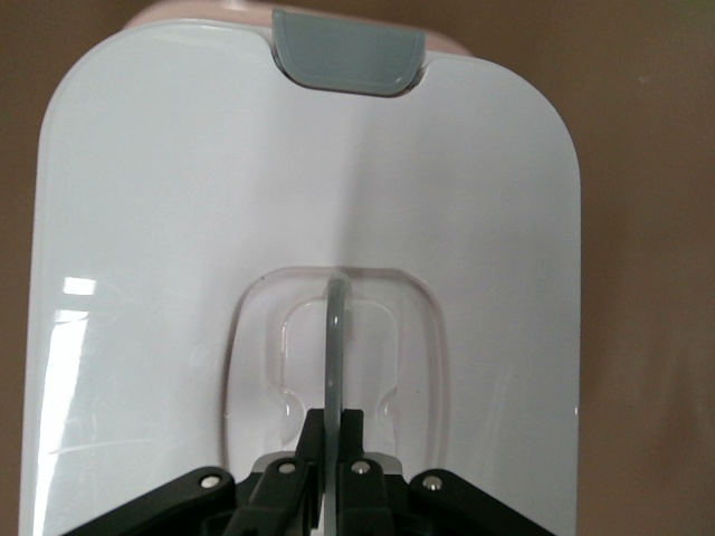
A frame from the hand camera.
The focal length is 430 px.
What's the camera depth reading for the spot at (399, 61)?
About 8.0 inches.

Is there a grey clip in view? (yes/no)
yes

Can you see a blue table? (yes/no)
no

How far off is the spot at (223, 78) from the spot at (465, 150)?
I'd say 4.6 inches.

